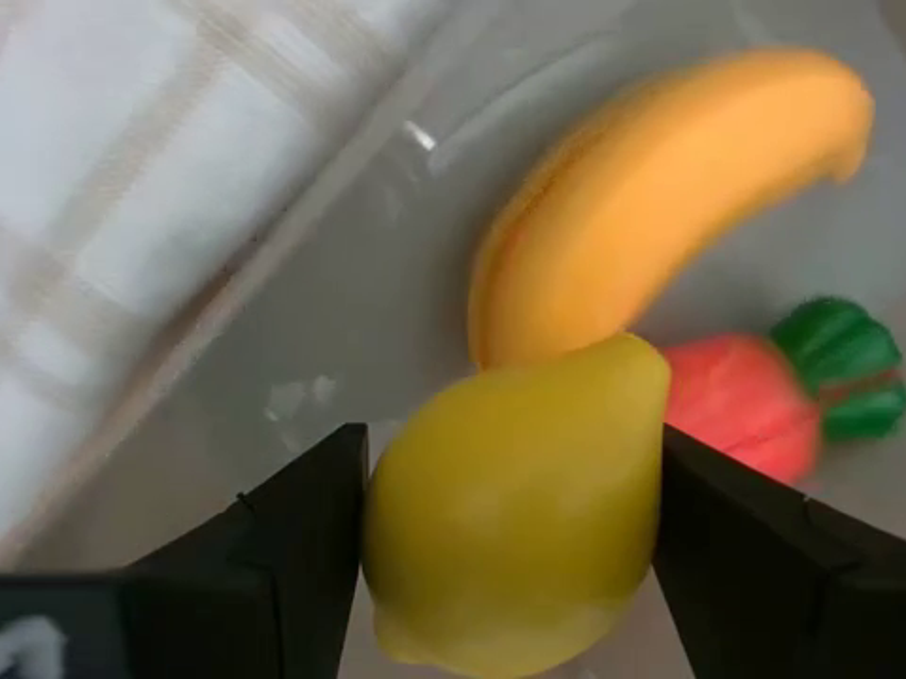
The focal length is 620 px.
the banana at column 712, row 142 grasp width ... 3.3cm
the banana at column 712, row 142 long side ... 8.2cm
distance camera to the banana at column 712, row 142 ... 10.5cm
